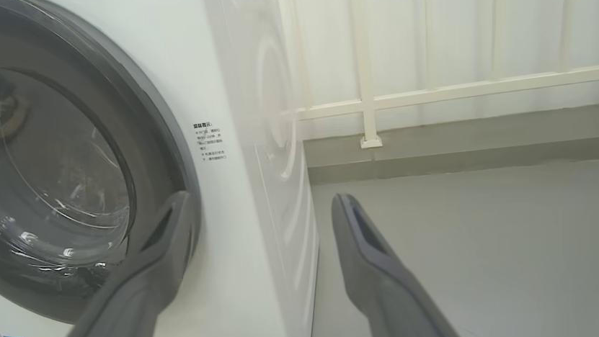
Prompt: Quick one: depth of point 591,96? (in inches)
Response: approximately 53.1 in

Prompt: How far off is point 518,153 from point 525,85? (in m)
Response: approximately 0.237 m

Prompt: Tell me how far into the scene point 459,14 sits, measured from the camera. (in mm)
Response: approximately 1233 mm

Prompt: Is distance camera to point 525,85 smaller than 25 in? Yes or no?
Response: no

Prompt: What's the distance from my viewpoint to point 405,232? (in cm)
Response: approximately 98.1 cm

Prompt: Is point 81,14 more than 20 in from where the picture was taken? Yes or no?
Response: no

